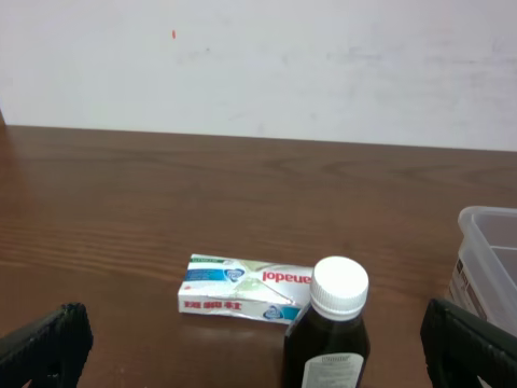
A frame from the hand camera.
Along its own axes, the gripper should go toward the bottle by 43 millimeters to the right and 83 millimeters down.
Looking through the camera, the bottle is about 191 millimeters away.
